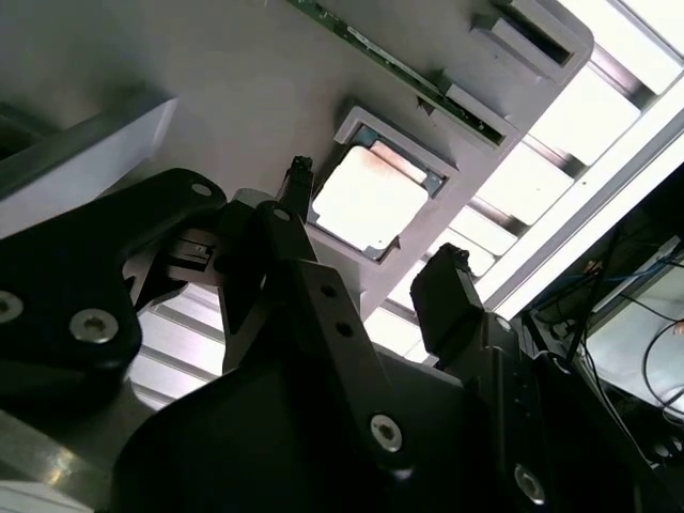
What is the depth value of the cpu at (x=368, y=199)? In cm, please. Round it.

19 cm

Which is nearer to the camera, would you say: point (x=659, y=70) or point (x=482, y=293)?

point (x=659, y=70)

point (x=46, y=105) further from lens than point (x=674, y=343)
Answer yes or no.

no

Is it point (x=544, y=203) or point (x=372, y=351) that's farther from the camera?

point (x=544, y=203)

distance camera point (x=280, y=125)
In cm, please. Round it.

19 cm

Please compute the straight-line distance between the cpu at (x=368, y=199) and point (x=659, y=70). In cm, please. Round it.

14 cm

